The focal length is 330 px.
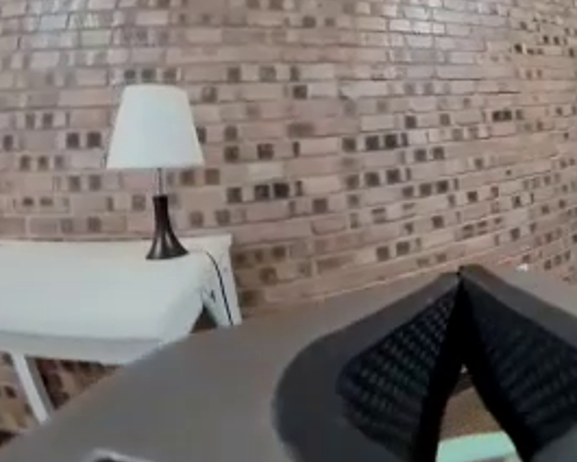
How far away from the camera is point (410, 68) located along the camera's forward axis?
0.942 meters

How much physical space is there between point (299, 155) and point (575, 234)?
118.5 centimetres

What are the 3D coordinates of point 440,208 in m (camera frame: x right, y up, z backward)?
(0.490, 0.055, -1.026)

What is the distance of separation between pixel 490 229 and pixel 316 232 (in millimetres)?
615

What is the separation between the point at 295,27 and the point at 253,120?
31.7 cm

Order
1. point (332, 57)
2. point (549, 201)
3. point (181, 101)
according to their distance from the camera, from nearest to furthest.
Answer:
point (181, 101) → point (332, 57) → point (549, 201)

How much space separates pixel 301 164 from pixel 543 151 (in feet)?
3.107

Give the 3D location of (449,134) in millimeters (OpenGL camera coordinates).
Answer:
(526, 309, -984)

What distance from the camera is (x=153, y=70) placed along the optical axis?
0.928 metres

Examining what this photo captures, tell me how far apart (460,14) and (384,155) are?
63.3 centimetres

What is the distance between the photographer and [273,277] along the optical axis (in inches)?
40.93

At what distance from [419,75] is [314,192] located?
0.521 m

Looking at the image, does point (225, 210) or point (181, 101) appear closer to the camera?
point (181, 101)

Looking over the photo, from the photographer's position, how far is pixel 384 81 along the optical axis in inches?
37.39

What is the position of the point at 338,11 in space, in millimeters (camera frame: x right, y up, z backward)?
(110, 684, -905)

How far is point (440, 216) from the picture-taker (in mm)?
1030

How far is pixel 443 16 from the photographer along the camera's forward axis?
2.975ft

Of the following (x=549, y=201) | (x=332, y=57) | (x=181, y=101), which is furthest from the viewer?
(x=549, y=201)

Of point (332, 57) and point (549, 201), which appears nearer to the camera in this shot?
point (332, 57)

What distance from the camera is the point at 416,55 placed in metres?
0.935

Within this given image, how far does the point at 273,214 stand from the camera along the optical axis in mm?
1011

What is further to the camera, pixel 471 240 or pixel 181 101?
pixel 471 240

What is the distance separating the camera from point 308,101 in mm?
957
